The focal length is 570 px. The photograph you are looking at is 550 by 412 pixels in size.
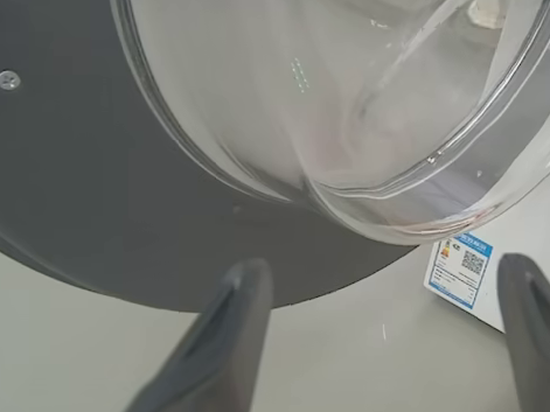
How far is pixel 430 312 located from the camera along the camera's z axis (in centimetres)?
69.9

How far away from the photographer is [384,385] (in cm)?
62.0

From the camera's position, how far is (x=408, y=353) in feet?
2.138

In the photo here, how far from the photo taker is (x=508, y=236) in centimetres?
64.9

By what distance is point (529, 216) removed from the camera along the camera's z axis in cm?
62.7

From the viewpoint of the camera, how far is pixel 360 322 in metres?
0.682
